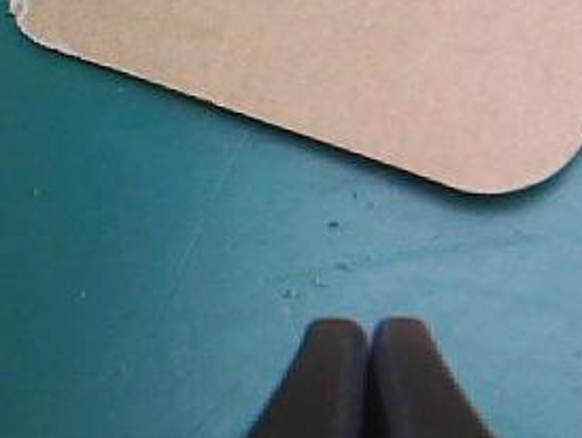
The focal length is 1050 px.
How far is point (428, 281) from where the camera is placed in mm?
195

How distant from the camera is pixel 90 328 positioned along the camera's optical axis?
0.200m

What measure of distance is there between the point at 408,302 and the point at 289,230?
0.086 feet

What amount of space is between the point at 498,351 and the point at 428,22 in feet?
0.208

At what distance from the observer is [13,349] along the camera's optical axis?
7.91 inches

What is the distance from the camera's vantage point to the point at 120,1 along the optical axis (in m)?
0.213

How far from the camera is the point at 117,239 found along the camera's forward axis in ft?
0.668

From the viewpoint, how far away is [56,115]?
0.692 ft

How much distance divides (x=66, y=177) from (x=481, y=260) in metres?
0.081

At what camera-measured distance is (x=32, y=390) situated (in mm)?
199

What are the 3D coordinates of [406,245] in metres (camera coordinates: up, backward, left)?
(-0.005, -0.197, -0.022)

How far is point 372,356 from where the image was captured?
10.9 centimetres

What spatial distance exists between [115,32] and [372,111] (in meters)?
0.055

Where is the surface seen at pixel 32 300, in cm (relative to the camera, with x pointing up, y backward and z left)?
(-1.5, -20.3, 4.8)

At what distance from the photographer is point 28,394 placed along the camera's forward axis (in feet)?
0.652

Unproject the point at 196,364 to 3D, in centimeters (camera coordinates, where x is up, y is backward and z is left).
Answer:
(-2.6, -19.6, 1.7)

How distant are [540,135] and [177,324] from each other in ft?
0.250

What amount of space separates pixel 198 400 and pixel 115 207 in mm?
40
